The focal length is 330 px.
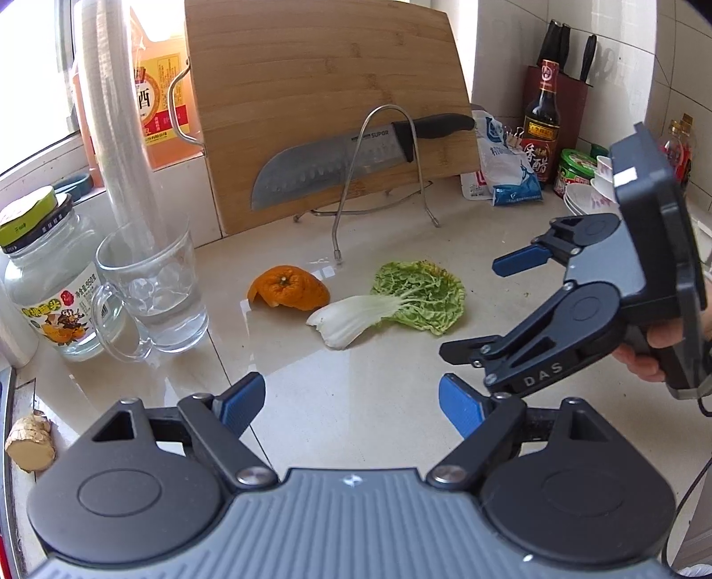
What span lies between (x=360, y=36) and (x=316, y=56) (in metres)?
0.067

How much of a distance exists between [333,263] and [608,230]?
25.7 centimetres

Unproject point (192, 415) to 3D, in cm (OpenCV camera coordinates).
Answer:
(-4.5, 3.3, 8.3)

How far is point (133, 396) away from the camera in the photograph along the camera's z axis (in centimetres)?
21.6

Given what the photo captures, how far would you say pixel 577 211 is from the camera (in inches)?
14.87

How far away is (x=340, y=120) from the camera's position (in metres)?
0.300

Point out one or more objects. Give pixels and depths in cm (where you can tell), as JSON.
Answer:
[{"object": "jar", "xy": [49, 276]}, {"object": "wire rack", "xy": [416, 173]}, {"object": "orange peel", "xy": [289, 287], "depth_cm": 26.9}, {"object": "pale counter", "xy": [365, 401], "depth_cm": 22.5}, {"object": "glass mug", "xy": [151, 290]}, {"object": "knife", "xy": [320, 168], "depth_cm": 30.0}]

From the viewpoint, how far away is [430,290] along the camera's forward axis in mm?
290

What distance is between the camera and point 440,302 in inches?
11.12

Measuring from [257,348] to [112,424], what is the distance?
188 millimetres

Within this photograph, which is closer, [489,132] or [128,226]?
[128,226]

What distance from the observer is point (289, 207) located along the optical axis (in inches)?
11.85

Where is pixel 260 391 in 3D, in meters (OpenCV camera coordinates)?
(-0.038, 0.038, 0.131)

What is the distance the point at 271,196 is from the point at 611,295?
0.274 metres

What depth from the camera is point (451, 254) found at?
1.168 ft

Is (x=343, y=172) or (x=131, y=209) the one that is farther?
(x=343, y=172)

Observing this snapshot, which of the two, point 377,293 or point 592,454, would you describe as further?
point 377,293

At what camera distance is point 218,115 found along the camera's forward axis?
0.243 meters
